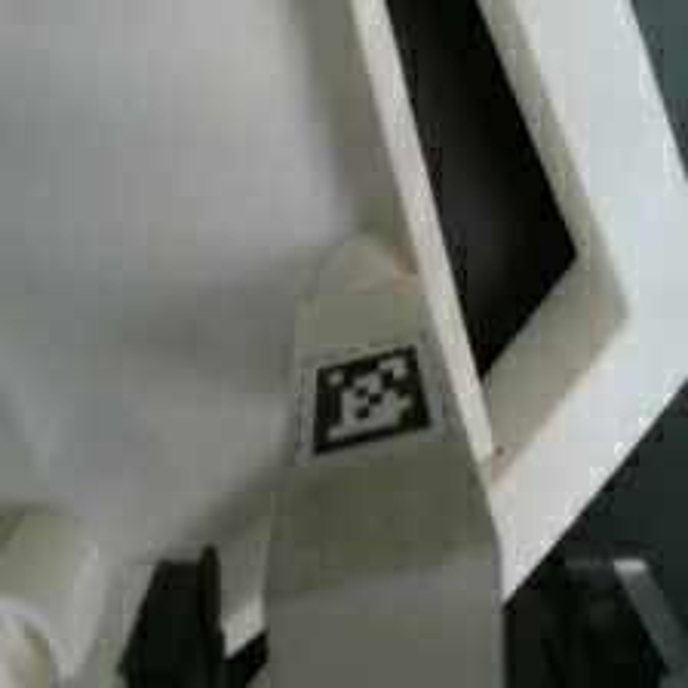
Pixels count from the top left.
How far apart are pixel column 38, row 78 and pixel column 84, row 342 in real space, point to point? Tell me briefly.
It comes to 4.5 centimeters.

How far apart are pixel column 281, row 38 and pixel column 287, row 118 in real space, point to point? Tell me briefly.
It comes to 1.2 centimeters.

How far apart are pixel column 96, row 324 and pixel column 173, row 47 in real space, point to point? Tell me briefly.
It comes to 5.4 centimeters.

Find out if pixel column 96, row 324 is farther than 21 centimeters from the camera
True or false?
false

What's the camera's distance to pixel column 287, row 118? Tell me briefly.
Depth: 13.9 centimeters.

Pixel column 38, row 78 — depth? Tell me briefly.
About 13.4 centimeters from the camera.

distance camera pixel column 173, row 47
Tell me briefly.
Maybe 13.4 centimeters.

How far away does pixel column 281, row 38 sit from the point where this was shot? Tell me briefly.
Approximately 13.5 centimeters.

